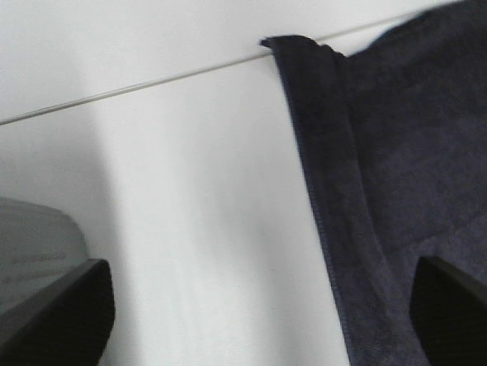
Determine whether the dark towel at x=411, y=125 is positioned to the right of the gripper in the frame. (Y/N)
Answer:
Y
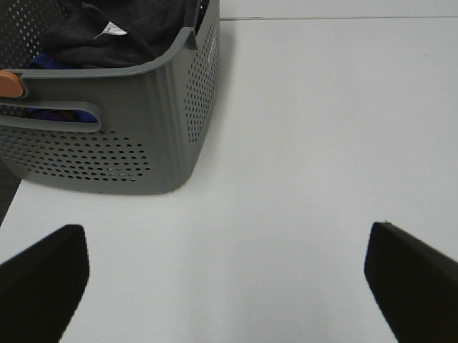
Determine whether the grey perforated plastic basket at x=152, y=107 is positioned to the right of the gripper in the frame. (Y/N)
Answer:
N
